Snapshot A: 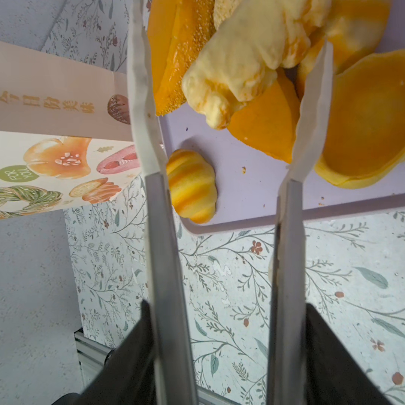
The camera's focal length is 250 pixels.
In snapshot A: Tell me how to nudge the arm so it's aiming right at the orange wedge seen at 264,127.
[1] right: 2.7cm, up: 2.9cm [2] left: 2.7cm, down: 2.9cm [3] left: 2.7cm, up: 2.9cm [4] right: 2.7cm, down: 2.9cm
1

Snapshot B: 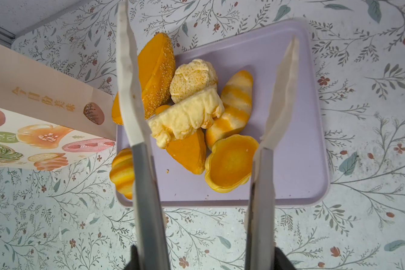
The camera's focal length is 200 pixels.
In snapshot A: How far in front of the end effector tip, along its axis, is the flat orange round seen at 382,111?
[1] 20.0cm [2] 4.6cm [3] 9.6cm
3

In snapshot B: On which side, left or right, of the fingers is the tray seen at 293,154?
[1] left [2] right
2

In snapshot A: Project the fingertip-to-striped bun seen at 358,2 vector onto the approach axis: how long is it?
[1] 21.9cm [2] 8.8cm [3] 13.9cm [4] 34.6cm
3

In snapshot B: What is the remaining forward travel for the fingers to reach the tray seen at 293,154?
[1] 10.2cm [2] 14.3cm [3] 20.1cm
3

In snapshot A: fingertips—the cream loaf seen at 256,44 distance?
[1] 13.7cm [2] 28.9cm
1

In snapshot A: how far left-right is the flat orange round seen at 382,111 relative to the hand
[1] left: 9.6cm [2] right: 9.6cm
2

